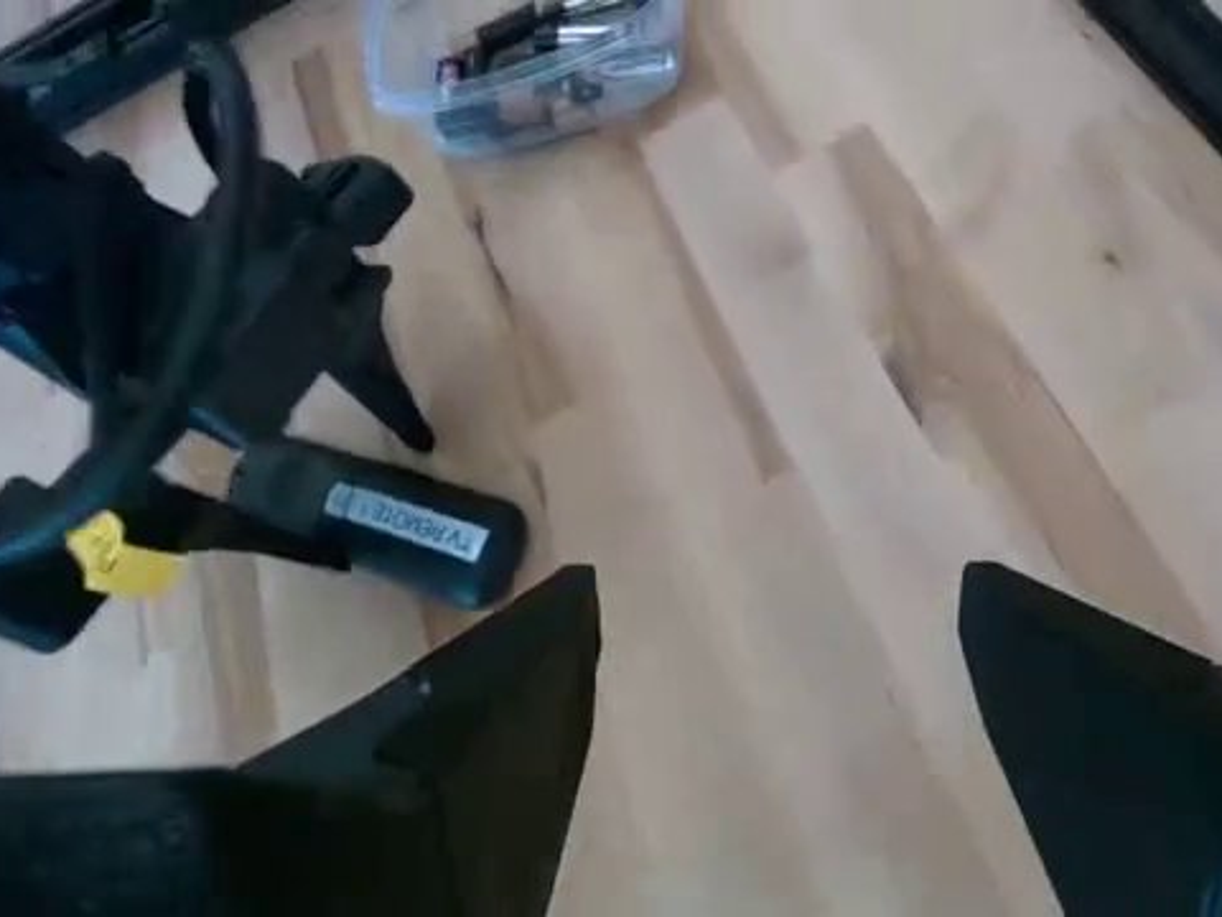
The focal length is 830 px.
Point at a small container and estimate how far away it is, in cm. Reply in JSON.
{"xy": [505, 72], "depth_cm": 36.4}
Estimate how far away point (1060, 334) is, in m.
0.283
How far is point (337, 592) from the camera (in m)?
0.328
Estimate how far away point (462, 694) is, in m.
0.068
